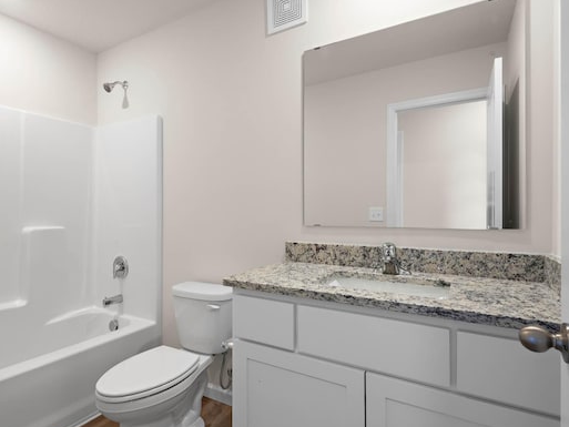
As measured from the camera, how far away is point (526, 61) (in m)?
1.30

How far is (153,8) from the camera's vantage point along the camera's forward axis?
6.52 ft

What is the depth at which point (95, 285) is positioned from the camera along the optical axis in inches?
95.0

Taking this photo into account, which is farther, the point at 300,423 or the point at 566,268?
the point at 300,423

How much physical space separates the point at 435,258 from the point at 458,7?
3.47ft

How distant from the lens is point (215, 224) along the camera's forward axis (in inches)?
77.9

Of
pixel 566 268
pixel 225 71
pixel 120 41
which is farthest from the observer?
pixel 120 41

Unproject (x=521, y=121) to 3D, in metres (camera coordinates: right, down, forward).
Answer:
(0.92, -0.36, 1.31)

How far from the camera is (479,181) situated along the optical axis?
1.39 m

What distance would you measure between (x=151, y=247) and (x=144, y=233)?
117mm

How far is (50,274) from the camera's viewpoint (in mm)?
2135

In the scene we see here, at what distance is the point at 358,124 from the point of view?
1593 millimetres

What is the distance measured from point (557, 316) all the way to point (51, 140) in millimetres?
2782

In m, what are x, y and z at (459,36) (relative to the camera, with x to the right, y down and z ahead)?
(0.73, -0.74, 1.40)

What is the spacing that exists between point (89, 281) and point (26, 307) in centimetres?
44

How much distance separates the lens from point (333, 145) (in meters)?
1.65

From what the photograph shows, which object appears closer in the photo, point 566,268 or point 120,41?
point 566,268

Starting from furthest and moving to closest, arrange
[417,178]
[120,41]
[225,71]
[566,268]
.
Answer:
1. [120,41]
2. [225,71]
3. [417,178]
4. [566,268]

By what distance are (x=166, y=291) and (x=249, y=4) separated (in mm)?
1874

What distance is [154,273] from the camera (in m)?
2.16

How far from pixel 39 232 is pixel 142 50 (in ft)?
4.81

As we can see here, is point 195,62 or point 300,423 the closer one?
point 300,423

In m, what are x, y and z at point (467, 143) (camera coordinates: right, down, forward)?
(0.76, -0.29, 1.40)
